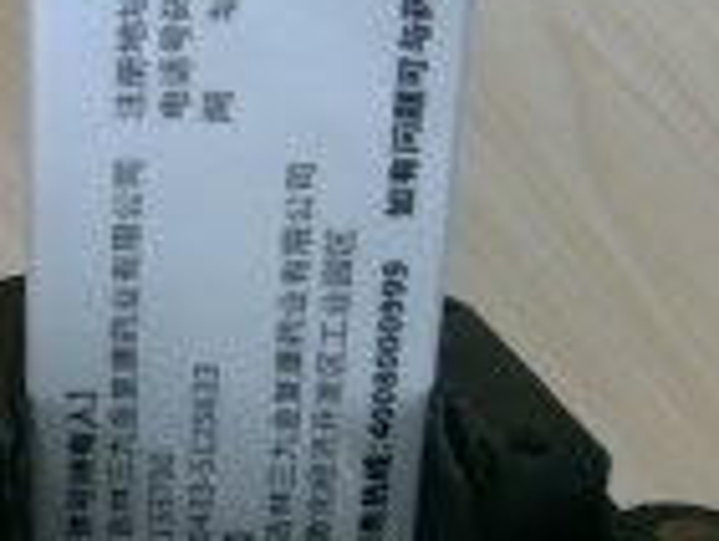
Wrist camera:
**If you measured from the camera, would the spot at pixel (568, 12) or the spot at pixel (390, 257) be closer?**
The spot at pixel (390, 257)

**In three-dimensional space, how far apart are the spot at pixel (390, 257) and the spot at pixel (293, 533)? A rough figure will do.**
1 inch

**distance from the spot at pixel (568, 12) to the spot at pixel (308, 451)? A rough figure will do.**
9 inches

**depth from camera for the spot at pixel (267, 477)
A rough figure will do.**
3 inches

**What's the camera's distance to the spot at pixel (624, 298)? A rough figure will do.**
12 inches

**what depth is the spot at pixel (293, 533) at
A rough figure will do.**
3 inches

